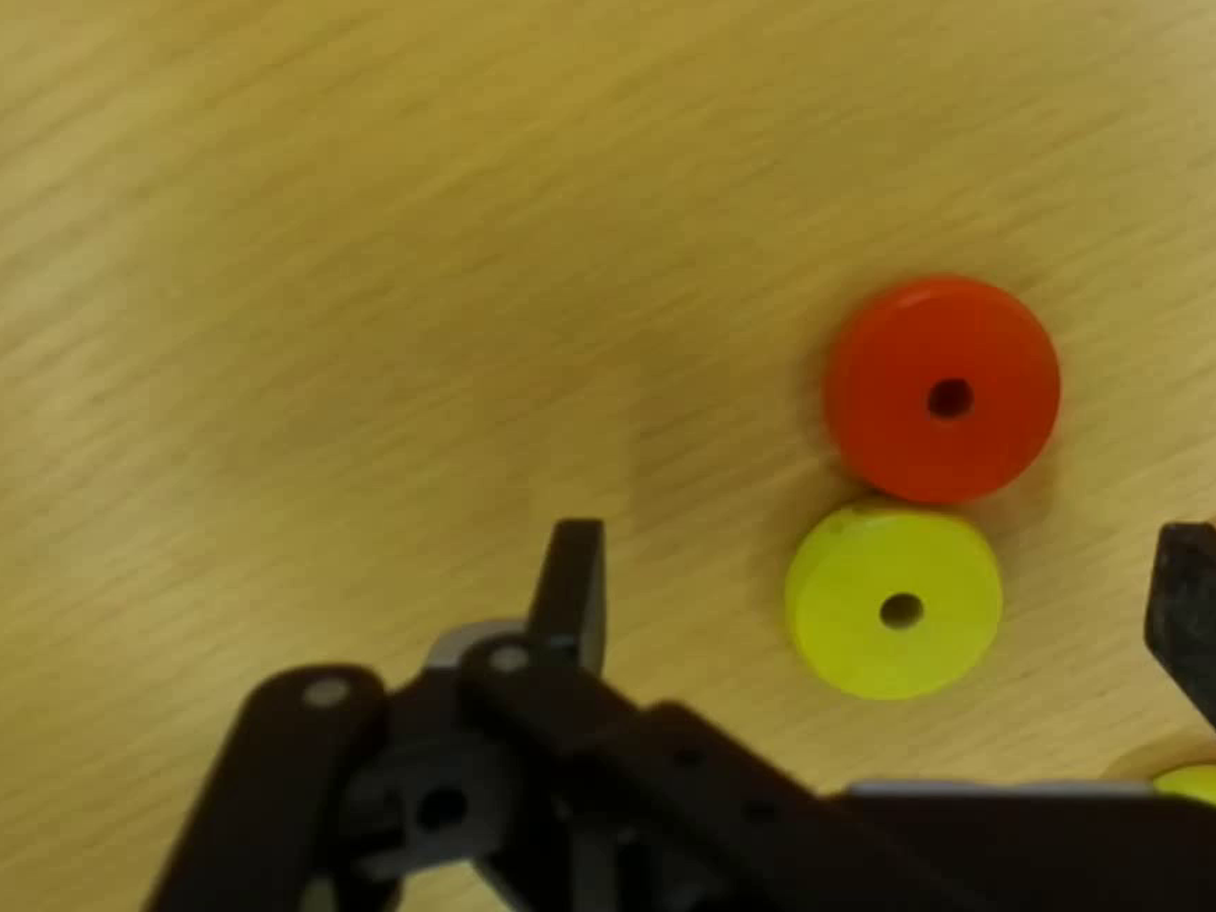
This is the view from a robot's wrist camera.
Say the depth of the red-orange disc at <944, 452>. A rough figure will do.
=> 16 centimetres.
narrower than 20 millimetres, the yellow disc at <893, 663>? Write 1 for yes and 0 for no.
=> 0
